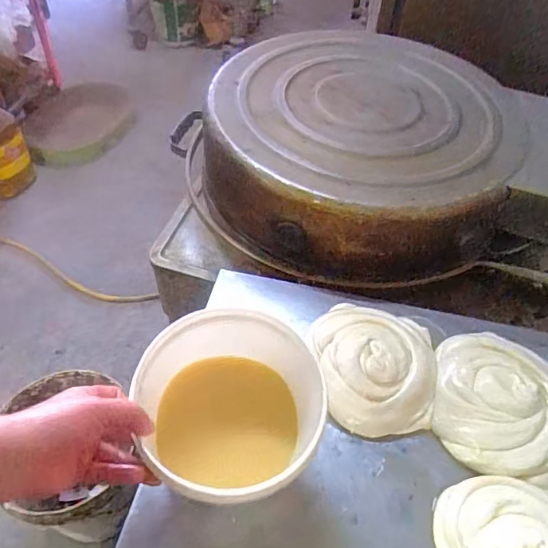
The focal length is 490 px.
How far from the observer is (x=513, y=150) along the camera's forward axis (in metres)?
0.819

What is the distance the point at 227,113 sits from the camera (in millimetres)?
869

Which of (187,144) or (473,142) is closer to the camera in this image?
(473,142)

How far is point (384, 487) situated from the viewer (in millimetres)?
581

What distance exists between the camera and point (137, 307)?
1.755 m

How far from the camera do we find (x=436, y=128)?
0.857m

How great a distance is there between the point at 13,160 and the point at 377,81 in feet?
5.394

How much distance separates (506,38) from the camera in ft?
4.285

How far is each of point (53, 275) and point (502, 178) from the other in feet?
5.403

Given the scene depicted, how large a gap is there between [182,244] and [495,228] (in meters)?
0.576

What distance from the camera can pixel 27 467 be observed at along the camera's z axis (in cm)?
37.8

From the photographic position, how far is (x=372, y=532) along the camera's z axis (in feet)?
1.773

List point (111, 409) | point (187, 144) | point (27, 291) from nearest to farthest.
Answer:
point (111, 409), point (187, 144), point (27, 291)

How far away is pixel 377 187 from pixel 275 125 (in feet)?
0.718

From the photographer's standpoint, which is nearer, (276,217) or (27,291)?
(276,217)

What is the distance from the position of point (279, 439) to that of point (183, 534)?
14.6cm

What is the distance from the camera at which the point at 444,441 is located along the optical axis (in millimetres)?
612

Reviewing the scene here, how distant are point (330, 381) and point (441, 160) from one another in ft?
1.373

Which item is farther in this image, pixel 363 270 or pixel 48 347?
pixel 48 347

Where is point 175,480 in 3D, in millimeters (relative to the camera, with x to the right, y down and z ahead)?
(-88, 184, 437)

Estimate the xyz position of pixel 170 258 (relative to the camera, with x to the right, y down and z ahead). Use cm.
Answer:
(-20.3, -3.1, 96.6)

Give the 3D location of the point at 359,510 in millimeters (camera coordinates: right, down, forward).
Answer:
(98, 269, 558)

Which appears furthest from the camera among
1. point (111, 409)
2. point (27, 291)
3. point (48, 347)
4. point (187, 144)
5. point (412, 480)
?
point (27, 291)
